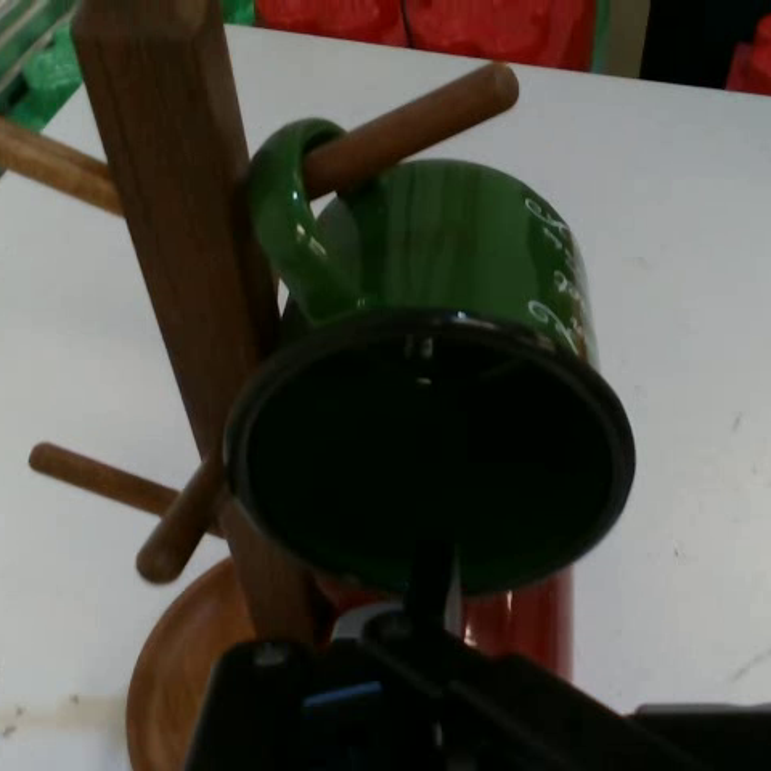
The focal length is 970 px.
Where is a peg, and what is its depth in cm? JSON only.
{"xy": [405, 130], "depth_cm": 18.7}
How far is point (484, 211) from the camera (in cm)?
22.0
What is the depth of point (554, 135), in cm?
67.8
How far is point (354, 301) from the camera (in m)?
0.194
